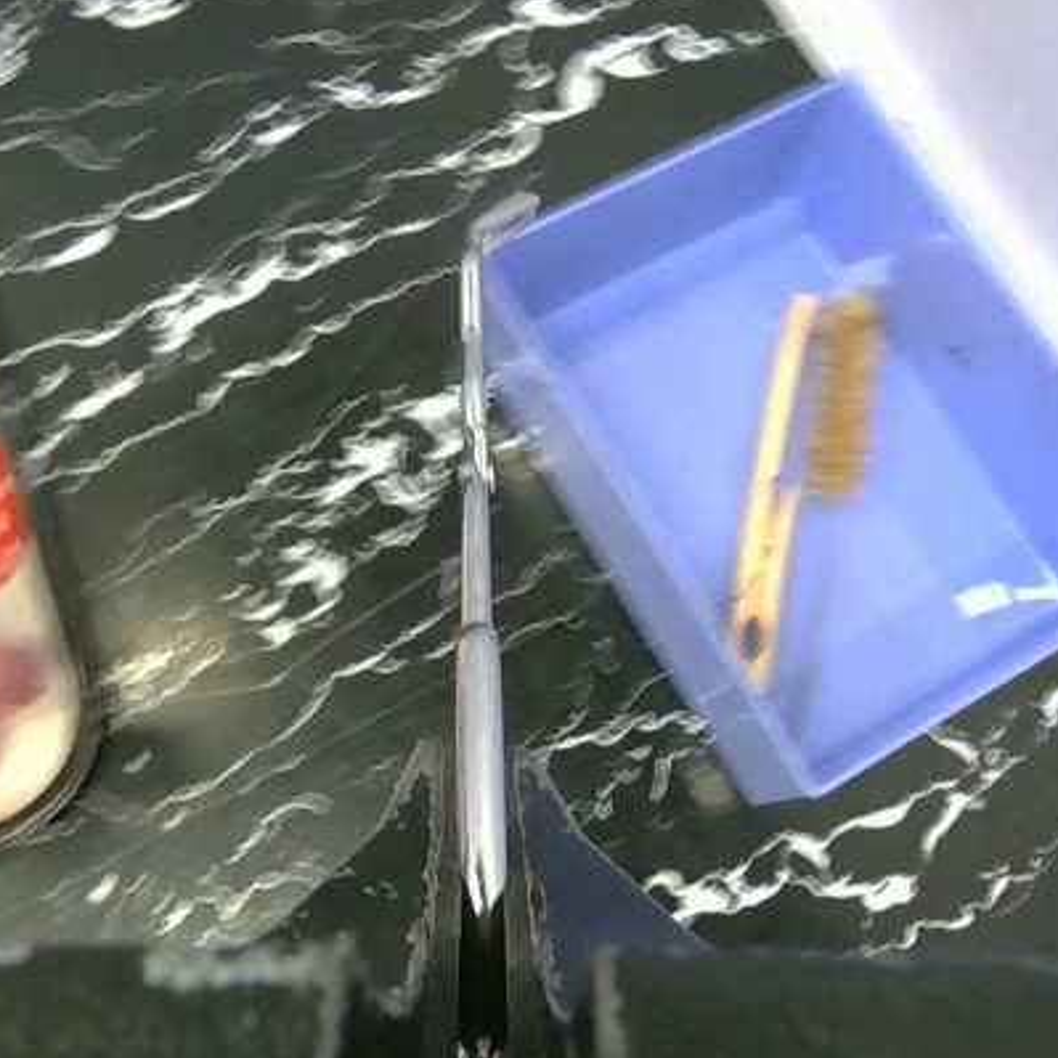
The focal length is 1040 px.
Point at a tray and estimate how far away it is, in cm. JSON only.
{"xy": [1003, 526], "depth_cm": 42.8}
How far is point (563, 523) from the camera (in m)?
0.428
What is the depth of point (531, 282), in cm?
40.9
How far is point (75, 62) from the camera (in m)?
0.470
